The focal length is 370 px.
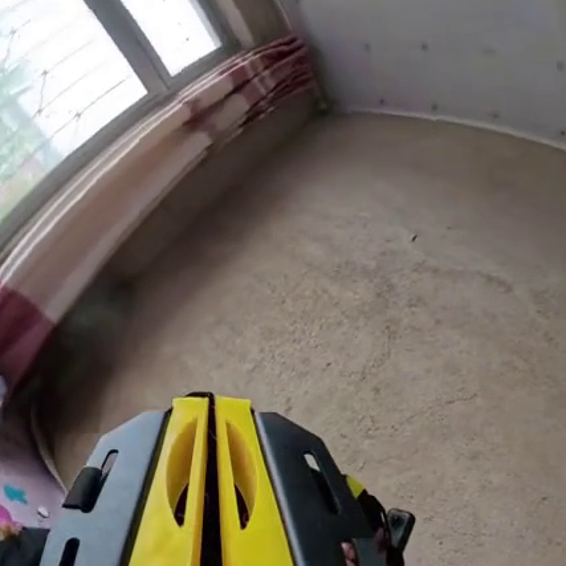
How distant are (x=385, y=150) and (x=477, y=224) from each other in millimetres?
721

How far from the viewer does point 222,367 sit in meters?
1.258

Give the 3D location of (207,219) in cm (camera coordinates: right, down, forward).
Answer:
(-38.1, -34.0, 194.2)

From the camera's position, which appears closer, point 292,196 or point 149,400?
point 149,400

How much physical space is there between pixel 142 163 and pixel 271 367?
1.067 metres

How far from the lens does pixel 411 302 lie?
121.1cm

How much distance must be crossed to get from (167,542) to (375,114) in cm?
249.6

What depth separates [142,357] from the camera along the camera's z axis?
142.2 cm

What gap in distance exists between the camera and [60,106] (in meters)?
1.609

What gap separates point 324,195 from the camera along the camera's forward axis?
1759 millimetres

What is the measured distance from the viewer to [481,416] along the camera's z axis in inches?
35.13

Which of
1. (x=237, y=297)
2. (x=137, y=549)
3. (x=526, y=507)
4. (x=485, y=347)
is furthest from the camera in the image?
(x=237, y=297)

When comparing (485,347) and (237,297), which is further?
(237,297)

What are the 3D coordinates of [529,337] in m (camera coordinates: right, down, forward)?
(0.745, 0.111, 1.000)

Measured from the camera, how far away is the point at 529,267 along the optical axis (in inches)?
45.95

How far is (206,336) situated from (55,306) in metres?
0.670

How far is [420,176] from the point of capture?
1660mm

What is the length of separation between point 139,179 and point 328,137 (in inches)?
44.10

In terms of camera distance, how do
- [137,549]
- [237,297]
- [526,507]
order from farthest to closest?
1. [237,297]
2. [526,507]
3. [137,549]

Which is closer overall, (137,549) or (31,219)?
(137,549)

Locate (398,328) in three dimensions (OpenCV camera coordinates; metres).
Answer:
(0.366, 0.128, 1.162)

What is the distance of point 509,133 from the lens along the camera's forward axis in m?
1.764

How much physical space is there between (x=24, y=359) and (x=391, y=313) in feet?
4.770
